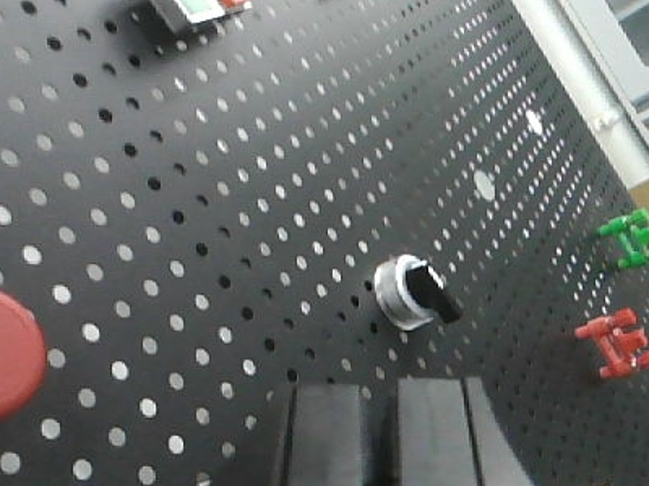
Measured from the camera, is the surface at column 498, row 190 farther than the surface at column 227, row 400? Reply YES or NO. YES
Estimate depth: the black rotary selector at column 414, row 292. Roughly 0.406 m
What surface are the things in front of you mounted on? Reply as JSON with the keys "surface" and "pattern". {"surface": "perforated panel", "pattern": "rows of round holes"}
The black rotary selector at column 414, row 292 and the surface at column 498, row 190: distance? Roughly 0.194 m
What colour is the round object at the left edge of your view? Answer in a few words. Red.
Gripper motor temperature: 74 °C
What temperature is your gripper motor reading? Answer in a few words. 74 °C.
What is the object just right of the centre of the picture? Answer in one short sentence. It is a rotary selector switch with a silver ring.
